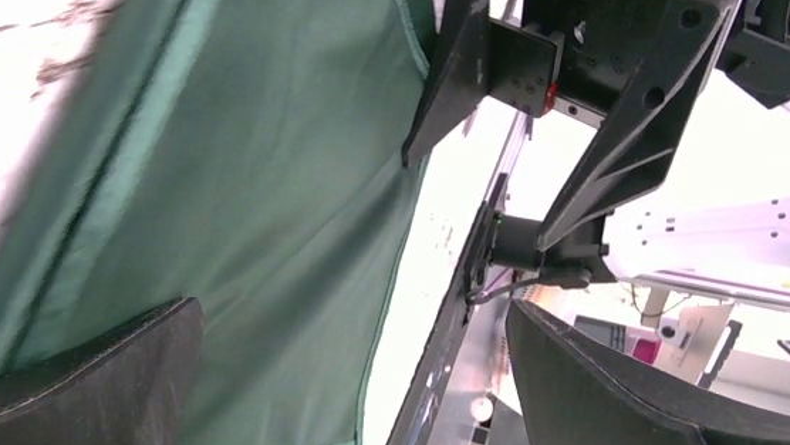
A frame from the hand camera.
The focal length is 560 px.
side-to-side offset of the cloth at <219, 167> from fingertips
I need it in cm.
My estimate is 3.7 cm left.

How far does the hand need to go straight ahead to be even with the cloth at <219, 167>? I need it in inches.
1.4 in along the approach axis.

